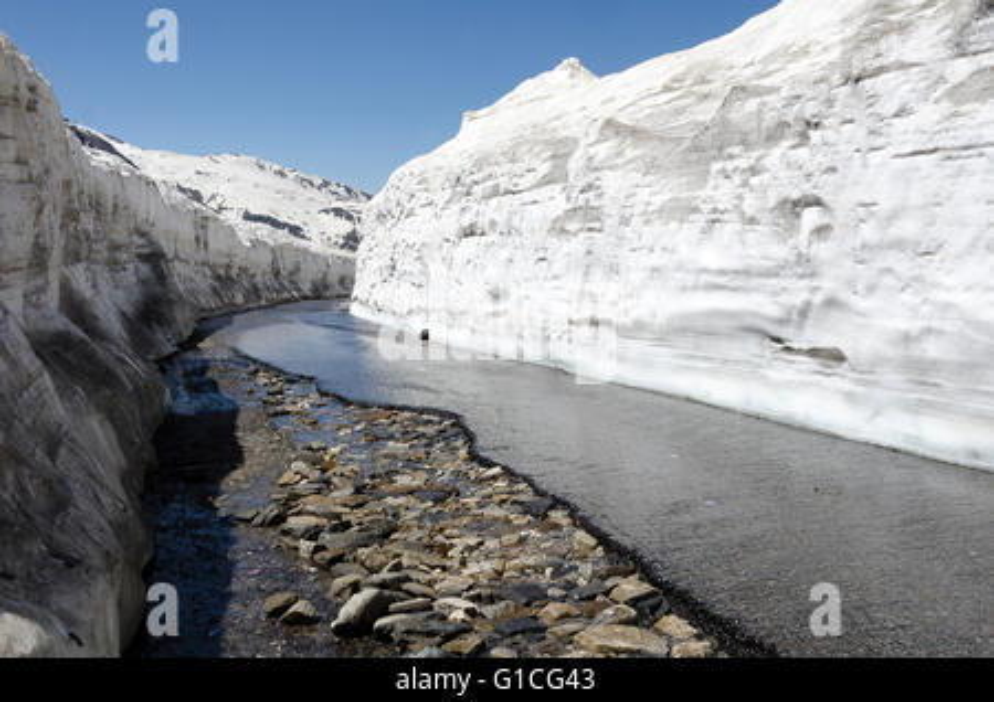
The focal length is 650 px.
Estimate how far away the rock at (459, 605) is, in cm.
435.9
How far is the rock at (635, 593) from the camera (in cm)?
441.0
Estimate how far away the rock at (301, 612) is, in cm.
424.6
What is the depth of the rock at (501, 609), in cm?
433.2
